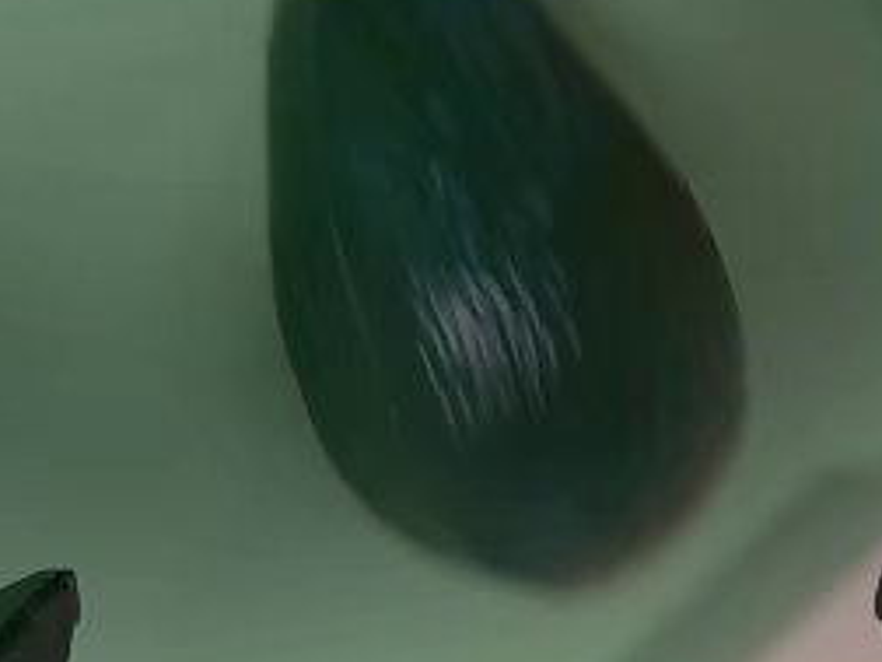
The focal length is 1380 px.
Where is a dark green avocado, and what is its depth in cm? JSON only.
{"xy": [505, 306], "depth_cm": 17.4}
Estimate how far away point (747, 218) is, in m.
0.224
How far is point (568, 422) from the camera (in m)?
0.178
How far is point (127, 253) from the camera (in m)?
0.198
